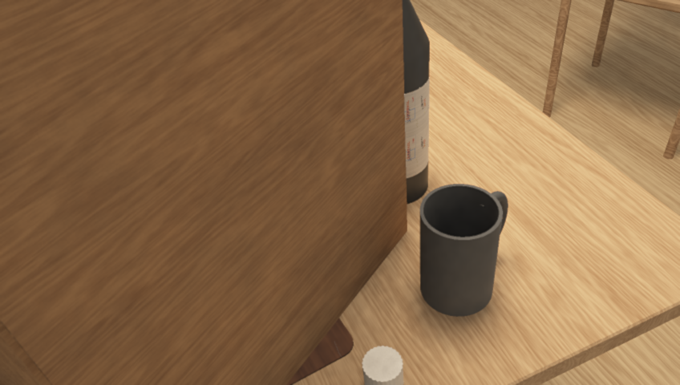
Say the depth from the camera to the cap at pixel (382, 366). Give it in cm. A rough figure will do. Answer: 49
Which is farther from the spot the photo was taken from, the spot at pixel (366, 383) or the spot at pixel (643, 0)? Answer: spot at pixel (643, 0)
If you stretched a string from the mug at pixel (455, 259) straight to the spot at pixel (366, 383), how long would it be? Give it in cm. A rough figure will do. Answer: 13
